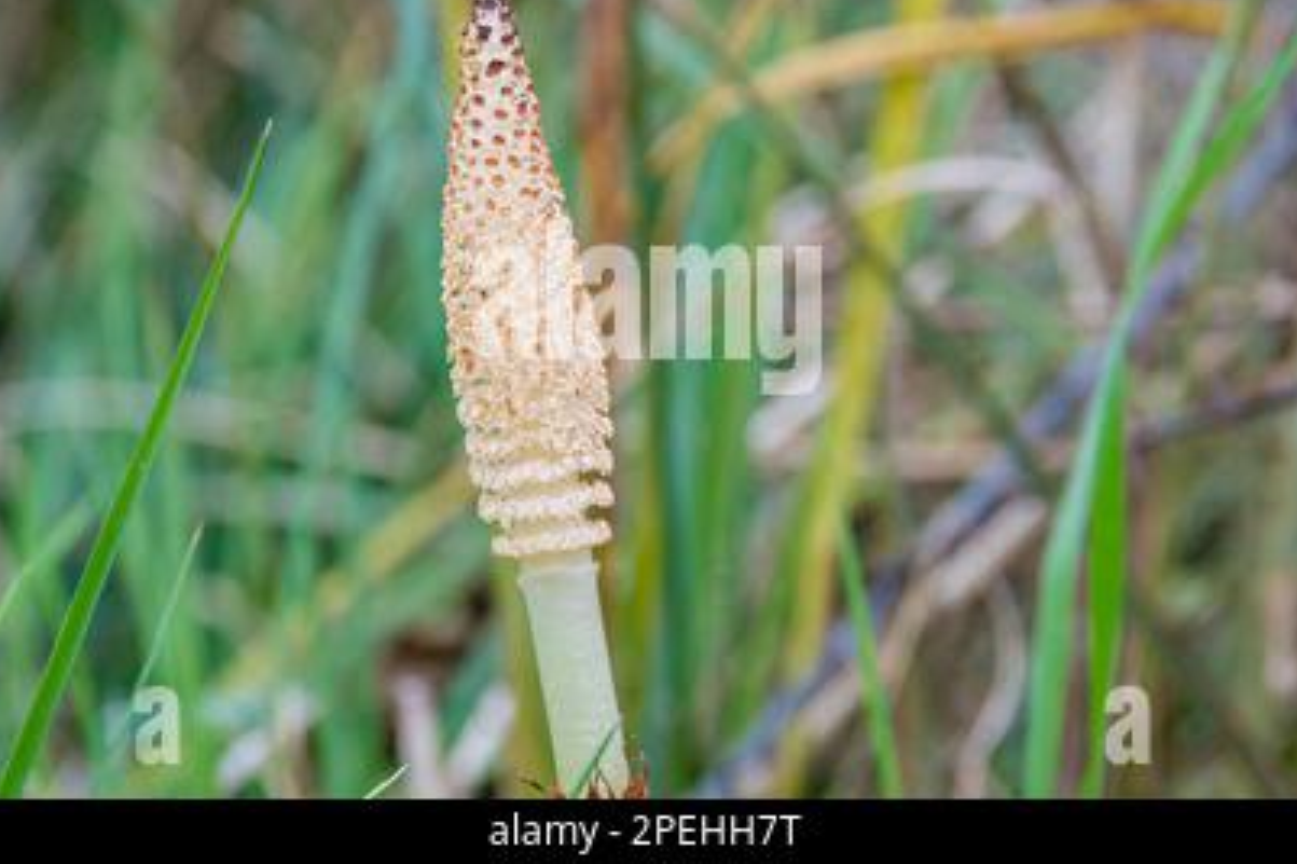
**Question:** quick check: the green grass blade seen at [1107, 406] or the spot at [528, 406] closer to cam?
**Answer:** spot at [528, 406]

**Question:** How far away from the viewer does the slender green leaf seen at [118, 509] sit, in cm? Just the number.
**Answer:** 33.0

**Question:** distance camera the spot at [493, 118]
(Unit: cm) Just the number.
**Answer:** 28.5

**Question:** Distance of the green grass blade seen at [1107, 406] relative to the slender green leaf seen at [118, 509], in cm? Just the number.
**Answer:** 13.2

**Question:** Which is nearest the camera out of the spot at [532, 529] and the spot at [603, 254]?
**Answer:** spot at [532, 529]

